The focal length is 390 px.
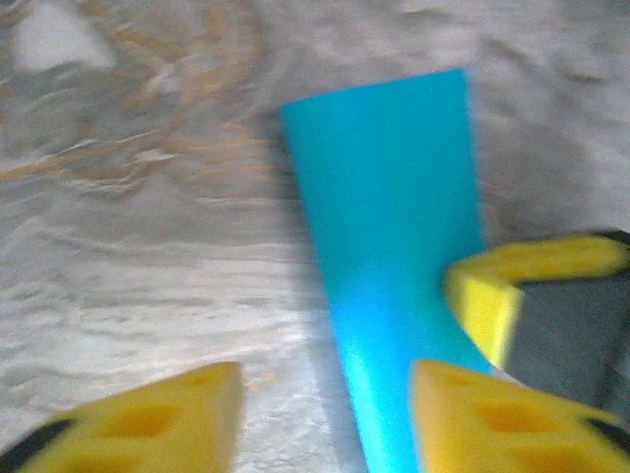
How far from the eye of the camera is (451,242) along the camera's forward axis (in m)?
0.17

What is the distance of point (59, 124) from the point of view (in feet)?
0.35

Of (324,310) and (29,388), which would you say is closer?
(29,388)

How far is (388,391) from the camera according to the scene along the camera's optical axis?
0.512 ft

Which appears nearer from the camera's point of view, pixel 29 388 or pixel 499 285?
pixel 29 388

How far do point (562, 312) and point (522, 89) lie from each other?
9.9 cm

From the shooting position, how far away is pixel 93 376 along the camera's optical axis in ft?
0.41

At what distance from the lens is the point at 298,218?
0.460ft

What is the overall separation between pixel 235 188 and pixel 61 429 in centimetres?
8.3

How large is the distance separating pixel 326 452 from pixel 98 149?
149 millimetres

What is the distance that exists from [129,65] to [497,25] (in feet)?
0.46

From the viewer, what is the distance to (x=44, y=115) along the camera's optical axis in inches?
4.12

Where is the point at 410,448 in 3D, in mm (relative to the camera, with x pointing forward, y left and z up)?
(168, -40, -93)

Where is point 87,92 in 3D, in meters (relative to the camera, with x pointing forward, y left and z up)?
(0.107, 0.065, 0.041)

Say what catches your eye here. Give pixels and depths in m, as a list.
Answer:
- sheet [395,227]: 0.147 m

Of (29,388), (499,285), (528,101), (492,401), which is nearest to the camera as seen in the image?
(492,401)

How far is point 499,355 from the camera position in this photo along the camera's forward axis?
14.3cm

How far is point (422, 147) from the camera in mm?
148
